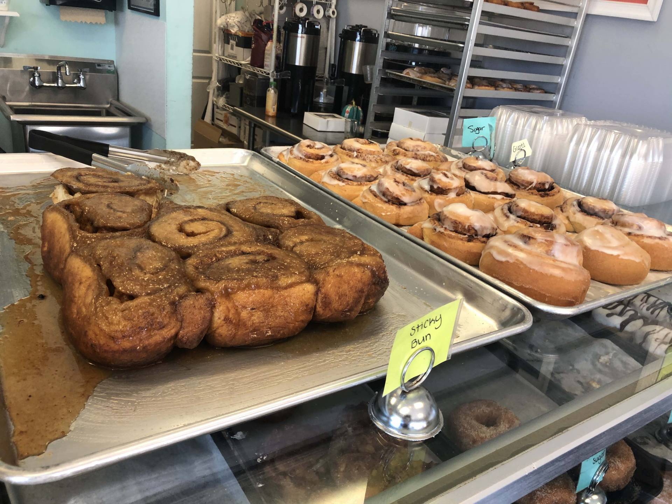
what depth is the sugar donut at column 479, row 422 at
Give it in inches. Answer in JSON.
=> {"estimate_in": 36.6}
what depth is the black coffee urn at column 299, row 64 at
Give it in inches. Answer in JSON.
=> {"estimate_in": 105.3}
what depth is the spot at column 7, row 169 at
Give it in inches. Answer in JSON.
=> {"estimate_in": 49.5}
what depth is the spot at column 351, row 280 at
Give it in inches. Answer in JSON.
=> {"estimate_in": 39.3}
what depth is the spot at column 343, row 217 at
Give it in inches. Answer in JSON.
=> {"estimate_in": 50.2}
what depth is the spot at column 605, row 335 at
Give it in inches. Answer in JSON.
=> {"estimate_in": 44.0}
